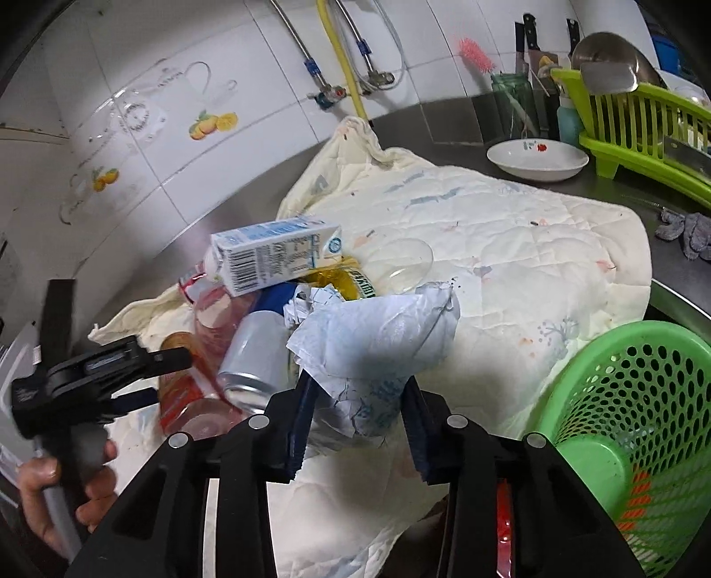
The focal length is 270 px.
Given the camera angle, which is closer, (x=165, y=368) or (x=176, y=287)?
(x=165, y=368)

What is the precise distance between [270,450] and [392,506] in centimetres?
11.5

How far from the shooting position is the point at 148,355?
15.0cm

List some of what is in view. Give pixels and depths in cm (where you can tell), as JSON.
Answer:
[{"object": "clear lid", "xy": [409, 262]}, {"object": "milk carton", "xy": [276, 258], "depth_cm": 21.1}, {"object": "green mesh basket", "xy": [622, 423]}, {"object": "silver can", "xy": [253, 356], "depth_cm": 17.4}, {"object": "white bowl", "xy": [538, 160], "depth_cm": 36.0}, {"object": "green dish rack", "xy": [645, 125]}]

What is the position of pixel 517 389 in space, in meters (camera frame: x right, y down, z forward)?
(0.111, 0.059, 0.155)

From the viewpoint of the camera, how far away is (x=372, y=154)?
50.5cm

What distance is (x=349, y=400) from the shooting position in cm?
10.2

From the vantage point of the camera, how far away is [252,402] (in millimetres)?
179

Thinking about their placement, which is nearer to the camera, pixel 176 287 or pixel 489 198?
pixel 489 198

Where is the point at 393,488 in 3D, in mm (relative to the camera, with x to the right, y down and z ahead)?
(24, 114, 139)

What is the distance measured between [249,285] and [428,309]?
6.34 inches

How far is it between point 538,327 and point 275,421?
0.613ft

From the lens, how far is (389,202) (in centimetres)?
40.5

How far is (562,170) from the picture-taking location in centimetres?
27.3

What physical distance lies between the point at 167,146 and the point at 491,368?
60.3 centimetres

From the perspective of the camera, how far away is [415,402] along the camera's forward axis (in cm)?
8.9

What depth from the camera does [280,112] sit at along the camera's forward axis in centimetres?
45.1

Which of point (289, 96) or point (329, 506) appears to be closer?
point (329, 506)
